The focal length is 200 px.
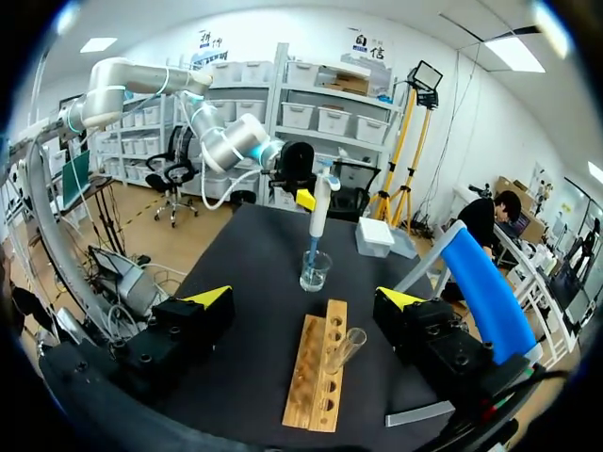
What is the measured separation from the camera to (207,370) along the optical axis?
245 millimetres

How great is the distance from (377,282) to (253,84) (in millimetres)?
1853

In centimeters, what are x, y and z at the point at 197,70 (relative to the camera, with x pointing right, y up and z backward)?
(-141.7, 196.6, -175.6)

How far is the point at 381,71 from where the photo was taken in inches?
64.89

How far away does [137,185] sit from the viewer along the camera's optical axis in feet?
7.599

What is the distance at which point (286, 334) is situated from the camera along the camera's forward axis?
13.73 inches

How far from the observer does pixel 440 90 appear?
1.604m

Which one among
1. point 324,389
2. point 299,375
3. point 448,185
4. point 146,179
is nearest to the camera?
point 324,389

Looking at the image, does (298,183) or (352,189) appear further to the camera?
(352,189)

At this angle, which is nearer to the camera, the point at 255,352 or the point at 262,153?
the point at 255,352

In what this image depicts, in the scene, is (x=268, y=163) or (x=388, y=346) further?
(x=268, y=163)

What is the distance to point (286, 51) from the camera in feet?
4.237

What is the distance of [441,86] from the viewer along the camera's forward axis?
5.150 feet

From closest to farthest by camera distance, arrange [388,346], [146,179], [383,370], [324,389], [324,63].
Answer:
1. [324,389]
2. [383,370]
3. [388,346]
4. [324,63]
5. [146,179]

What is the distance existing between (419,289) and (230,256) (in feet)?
1.817

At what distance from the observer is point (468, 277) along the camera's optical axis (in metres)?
0.224

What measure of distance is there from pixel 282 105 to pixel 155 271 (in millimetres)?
1857

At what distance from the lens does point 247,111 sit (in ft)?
5.310

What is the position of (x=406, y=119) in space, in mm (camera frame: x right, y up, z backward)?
(851, 849, -1361)

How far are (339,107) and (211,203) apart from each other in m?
1.774

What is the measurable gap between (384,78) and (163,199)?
306.0cm

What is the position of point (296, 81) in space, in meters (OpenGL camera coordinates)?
(-0.081, 1.227, -1.452)

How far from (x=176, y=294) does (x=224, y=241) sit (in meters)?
0.227
